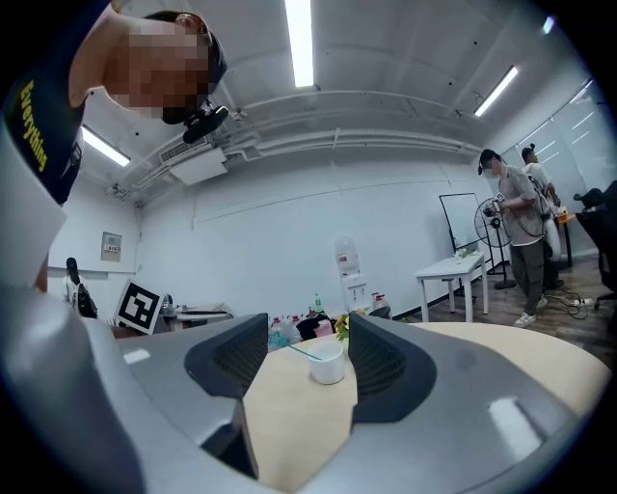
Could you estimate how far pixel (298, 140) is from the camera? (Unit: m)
1.73 metres
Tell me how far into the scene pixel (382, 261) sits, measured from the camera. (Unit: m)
2.01 metres
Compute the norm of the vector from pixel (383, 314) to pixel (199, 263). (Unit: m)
2.57 metres
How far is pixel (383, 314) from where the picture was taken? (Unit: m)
0.88 metres
